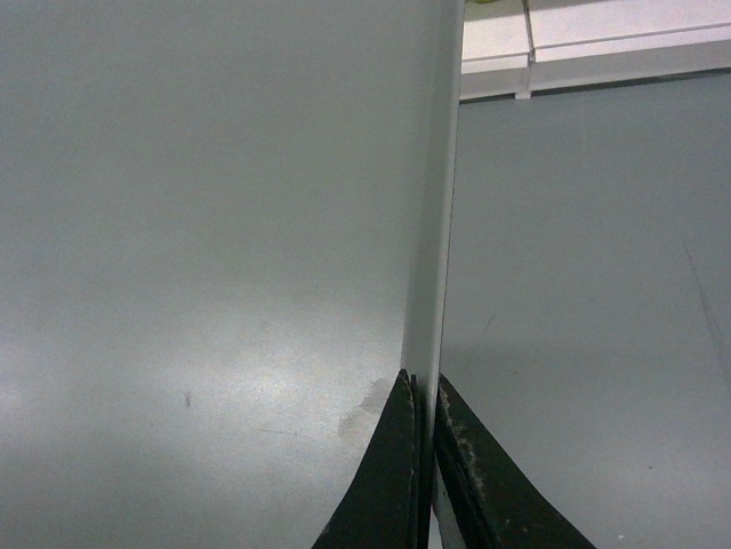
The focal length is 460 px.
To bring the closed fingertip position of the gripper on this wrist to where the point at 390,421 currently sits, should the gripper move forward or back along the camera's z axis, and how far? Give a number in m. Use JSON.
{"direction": "back", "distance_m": 0.021}

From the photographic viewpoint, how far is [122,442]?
11.2 centimetres

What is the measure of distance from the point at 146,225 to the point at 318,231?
0.175ft

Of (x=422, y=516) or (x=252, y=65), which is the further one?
(x=252, y=65)

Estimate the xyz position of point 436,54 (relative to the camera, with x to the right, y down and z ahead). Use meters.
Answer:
(0.019, -0.070, 0.138)

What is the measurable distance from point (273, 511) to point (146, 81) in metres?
0.146

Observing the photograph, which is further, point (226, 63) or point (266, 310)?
point (226, 63)

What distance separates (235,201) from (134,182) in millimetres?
37

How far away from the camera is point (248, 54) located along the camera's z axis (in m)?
0.155

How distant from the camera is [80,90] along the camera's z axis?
164mm

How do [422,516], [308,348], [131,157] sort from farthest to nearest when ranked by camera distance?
[131,157]
[308,348]
[422,516]

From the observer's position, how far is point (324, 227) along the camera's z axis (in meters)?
0.127

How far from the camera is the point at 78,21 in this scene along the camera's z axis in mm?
176

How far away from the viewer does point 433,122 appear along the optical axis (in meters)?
0.128

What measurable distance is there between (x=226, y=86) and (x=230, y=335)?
87 millimetres

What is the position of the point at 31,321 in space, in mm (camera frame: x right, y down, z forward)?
(-98, 11, 131)

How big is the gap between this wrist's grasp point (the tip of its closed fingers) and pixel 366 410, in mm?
13

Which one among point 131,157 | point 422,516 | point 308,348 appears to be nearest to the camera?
point 422,516

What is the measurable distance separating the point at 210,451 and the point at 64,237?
0.084m

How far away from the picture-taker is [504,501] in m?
0.065

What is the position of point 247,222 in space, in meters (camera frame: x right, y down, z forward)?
(-0.036, -0.017, 0.131)

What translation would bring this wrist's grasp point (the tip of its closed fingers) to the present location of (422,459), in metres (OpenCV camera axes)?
(0.000, 0.011, -0.013)

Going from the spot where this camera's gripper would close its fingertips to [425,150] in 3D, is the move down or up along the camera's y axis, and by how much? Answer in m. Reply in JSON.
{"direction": "up", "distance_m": 0.061}

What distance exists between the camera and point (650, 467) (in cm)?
80.1

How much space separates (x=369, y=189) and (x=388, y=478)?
8.3 cm

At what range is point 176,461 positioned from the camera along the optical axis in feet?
0.355

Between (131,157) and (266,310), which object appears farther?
(131,157)
